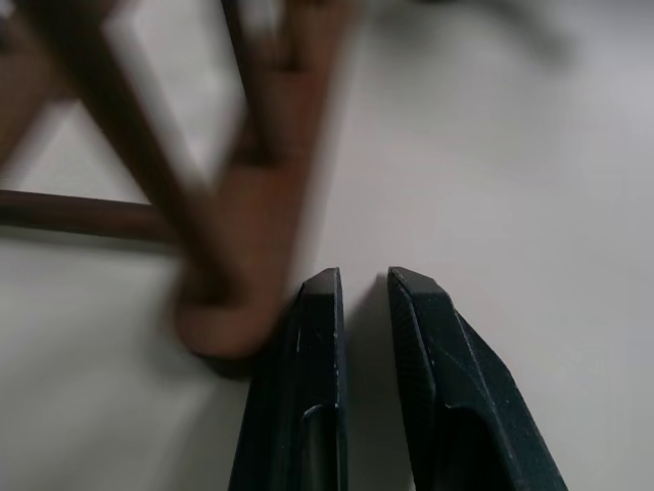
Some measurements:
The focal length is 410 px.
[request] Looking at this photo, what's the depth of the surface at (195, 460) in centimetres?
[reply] About 8.5 cm.
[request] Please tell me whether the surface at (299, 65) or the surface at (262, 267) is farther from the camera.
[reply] The surface at (299, 65) is more distant.
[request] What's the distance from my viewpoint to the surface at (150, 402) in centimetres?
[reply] Around 9.0 cm.
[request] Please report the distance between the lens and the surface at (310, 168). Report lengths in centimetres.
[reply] I'd estimate 11.2 cm.
